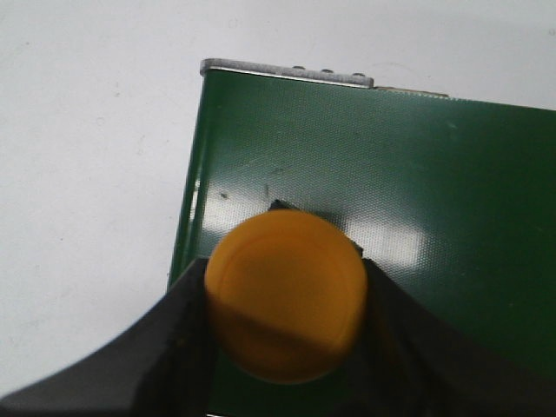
How far away from the viewer does the green belt at (417, 174) sit?
Answer:
about 18.7 cm
Compute the depth of point (413, 320) in camera coordinates.
Answer:
about 8.7 cm
I'm checking: the round yellow push-button at (286, 296) further than 16 cm from the camera? Yes or no?
Answer:
no
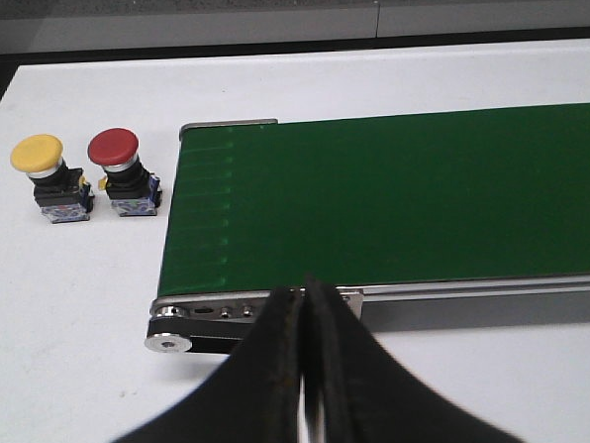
How far away from the viewer does the white table at (72, 317) sit?
Answer:
about 37.8 cm
Compute the depth of the red button at (122, 171) in camera coordinates.
Answer:
about 38.3 cm
I'm checking: point (527, 61) further than 40 cm from the camera? Yes or no?
Answer:
yes
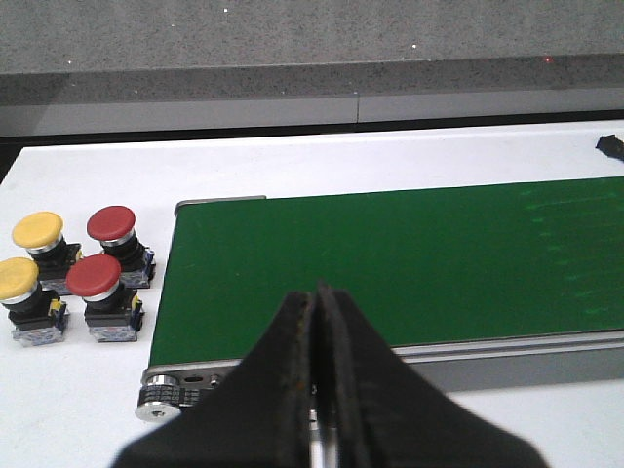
How far away from the viewer does point (208, 364) sit?
Answer:
about 30.8 cm
Compute the depth of the white table at (293, 161) in camera coordinates.
Answer:
about 56.3 cm
I'm checking: the green conveyor belt at (390, 264) further than 16 cm from the camera? Yes or no?
Answer:
yes
